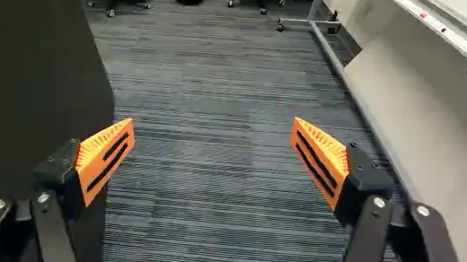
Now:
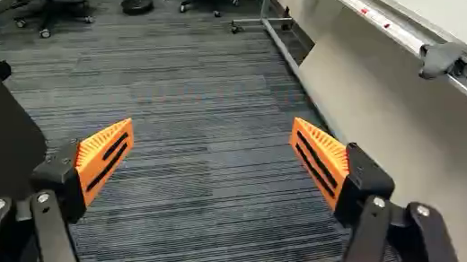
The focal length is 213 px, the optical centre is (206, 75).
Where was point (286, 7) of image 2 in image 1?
[334, 11]
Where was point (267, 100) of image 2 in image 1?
[308, 94]
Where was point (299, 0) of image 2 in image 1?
[351, 4]
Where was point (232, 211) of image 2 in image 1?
[269, 181]
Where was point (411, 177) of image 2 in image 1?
[447, 175]
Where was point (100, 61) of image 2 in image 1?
[156, 42]
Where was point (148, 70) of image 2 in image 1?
[198, 54]
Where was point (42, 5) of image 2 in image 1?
out of view
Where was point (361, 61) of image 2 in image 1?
[411, 66]
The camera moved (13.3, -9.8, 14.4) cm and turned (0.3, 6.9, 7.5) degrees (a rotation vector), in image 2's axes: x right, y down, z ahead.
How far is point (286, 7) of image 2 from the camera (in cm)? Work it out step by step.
Match in image 1: (334, 11)
Lens distortion: small
With the camera's turn undone = (334, 11) rotated by (-0.3, -6.9, -7.5) degrees = (293, 2)
Shift in x = 293 - 286 = 7 px, too small to triangulate
Estimated depth: about 209.5 cm
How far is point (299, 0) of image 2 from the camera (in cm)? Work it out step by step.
Match in image 1: (351, 4)
Lens distortion: small
With the camera's turn undone = (351, 4) rotated by (-0.3, -6.9, -7.5) degrees = (307, -6)
Shift in x = 307 - 299 = 8 px, too small to triangulate
Estimated depth: about 184.0 cm
